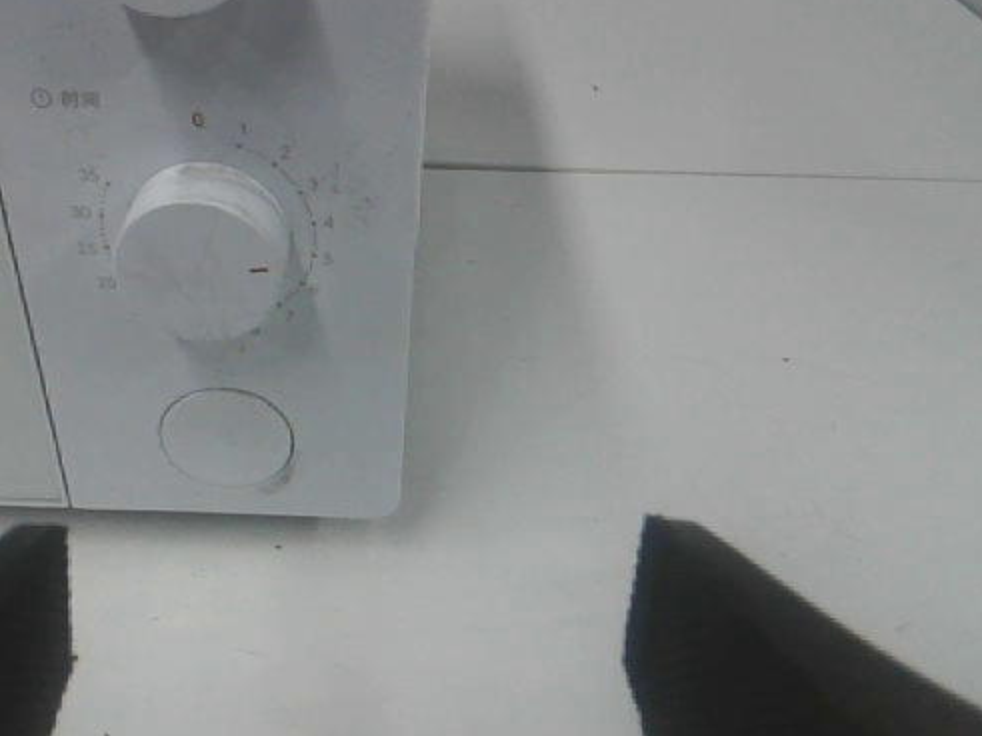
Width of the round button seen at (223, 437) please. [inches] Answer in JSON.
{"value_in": 1.4}
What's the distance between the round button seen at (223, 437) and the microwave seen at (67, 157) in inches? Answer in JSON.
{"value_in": 3.3}
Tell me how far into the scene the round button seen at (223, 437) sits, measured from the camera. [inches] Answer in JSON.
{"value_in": 10.4}
